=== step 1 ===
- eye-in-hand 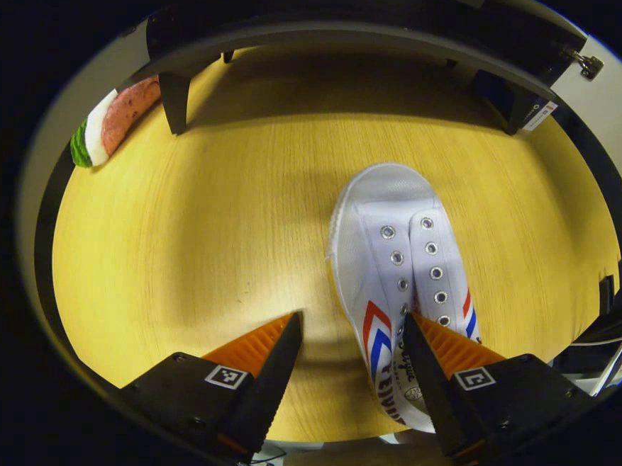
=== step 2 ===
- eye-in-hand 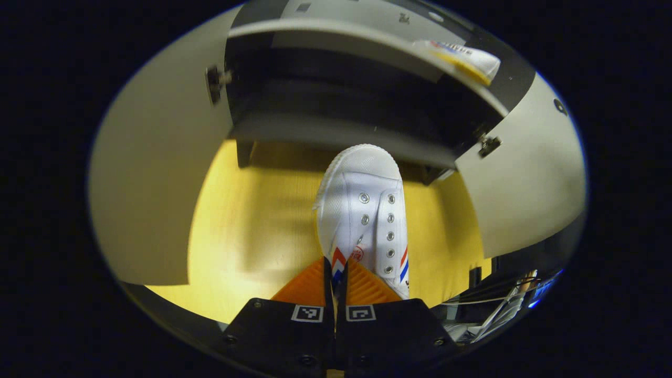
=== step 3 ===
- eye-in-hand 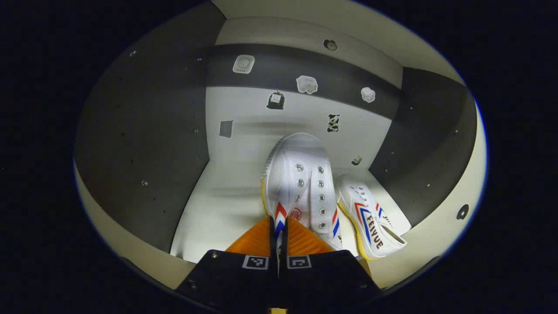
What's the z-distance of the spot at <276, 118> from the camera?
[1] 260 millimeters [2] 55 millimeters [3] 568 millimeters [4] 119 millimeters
[1] 260 millimeters
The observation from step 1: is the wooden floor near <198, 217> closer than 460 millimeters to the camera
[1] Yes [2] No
[1] Yes
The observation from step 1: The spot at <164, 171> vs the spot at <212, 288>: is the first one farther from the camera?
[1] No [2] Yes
[2] Yes
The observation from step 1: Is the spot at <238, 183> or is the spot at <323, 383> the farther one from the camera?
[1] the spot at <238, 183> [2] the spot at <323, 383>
[1] the spot at <238, 183>
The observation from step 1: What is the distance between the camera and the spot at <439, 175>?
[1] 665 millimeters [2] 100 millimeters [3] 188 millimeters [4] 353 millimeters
[3] 188 millimeters
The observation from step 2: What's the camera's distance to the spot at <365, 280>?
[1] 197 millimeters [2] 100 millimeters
[2] 100 millimeters
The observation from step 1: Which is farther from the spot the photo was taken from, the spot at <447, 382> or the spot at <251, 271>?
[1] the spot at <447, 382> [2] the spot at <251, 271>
[2] the spot at <251, 271>
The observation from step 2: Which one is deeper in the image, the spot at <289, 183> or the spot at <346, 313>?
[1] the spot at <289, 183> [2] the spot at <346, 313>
[1] the spot at <289, 183>
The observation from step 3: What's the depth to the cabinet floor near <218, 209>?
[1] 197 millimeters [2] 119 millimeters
[1] 197 millimeters
